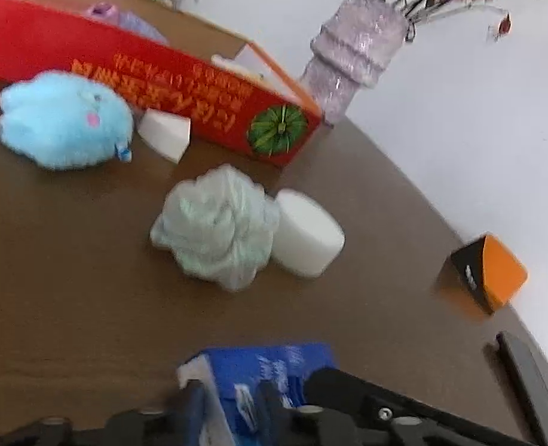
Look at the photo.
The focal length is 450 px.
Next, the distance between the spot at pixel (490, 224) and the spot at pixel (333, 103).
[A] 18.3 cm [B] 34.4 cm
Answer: [B]
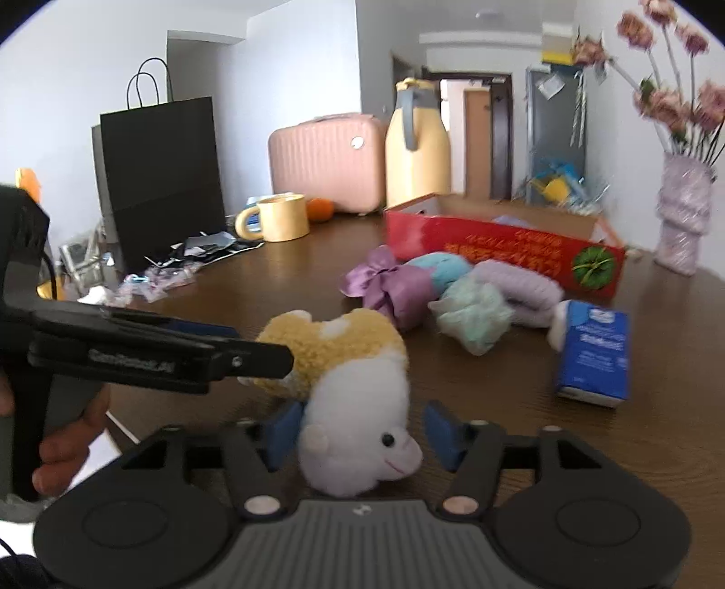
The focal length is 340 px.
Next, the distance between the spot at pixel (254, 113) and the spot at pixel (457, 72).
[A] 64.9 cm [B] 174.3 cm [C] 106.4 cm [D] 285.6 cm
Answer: [D]
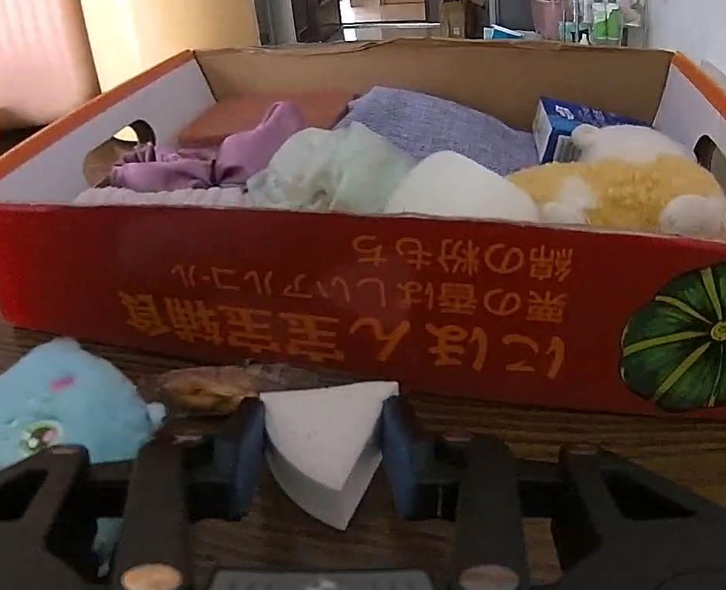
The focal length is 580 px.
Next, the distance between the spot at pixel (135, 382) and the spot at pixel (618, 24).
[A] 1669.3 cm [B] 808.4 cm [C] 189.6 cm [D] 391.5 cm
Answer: [C]
